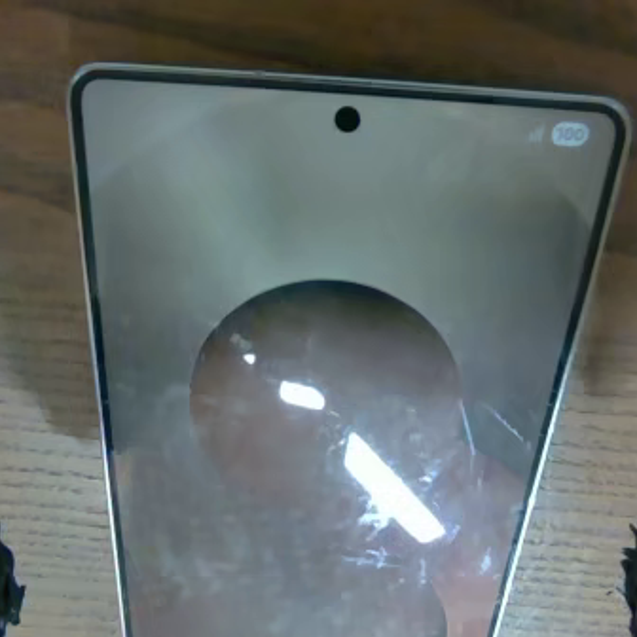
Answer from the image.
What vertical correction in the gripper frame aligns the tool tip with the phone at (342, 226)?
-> up by 46 millimetres
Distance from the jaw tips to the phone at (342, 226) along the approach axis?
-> 22 millimetres
